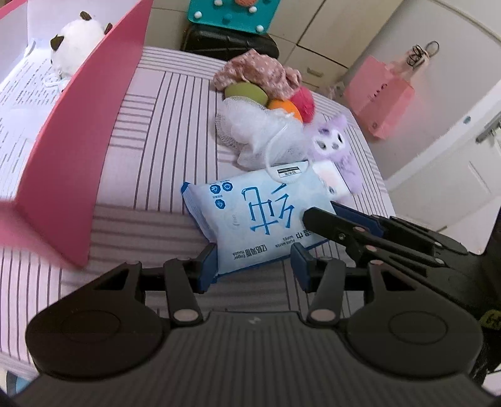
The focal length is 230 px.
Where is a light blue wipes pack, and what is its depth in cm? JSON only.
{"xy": [251, 213], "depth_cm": 16.5}
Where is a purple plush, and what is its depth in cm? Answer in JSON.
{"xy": [331, 144], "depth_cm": 25.3}
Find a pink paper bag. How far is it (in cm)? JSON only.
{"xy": [378, 96], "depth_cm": 78.5}
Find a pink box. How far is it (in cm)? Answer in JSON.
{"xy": [82, 108], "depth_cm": 9.1}
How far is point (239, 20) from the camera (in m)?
0.638
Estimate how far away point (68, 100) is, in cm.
7.0
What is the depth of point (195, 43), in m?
0.647
